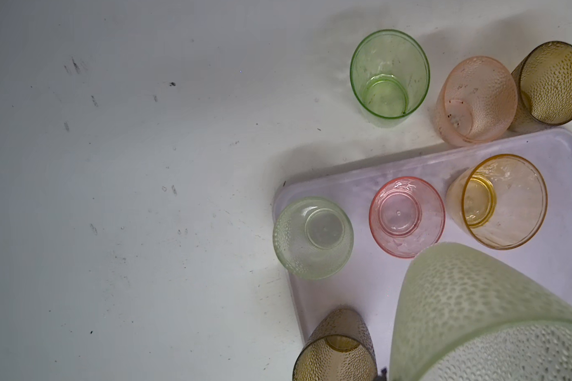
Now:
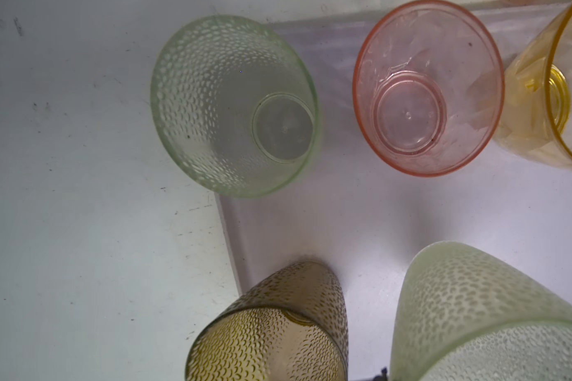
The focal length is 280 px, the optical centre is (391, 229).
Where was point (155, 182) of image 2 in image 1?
[246, 268]
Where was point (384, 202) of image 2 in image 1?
[388, 266]
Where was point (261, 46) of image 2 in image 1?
[322, 203]
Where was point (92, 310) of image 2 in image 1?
[203, 355]
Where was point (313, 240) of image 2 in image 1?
[345, 294]
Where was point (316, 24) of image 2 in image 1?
[341, 168]
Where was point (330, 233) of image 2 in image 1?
[355, 288]
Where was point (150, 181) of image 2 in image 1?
[244, 267]
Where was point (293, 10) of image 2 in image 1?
[327, 162]
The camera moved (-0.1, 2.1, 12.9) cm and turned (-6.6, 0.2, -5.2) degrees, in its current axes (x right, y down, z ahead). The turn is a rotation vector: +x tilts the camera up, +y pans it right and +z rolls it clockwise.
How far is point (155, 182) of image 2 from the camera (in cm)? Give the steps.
Same point in image 1: (246, 268)
Lens distortion: small
Corrected for the turn = (246, 268) rotated by (6.6, -0.2, 5.2) degrees = (244, 222)
Disparity in x = 244 - 155 = 89 px
Pixels from centre = 244 - 391 = -147 px
Depth = (focal length * move right - pixels from centre * move ahead) / disparity = (280 * (-0.1) - (-147) * 12.9) / 89 = (-28 - (-1896.3)) / 89 = 1868.3 / 89 = 21.0 cm
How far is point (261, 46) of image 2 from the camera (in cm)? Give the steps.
Same point in image 1: (322, 203)
Lens distortion: small, but non-square pixels can throw off triangulation
Depth by eye ~ 13.0 cm
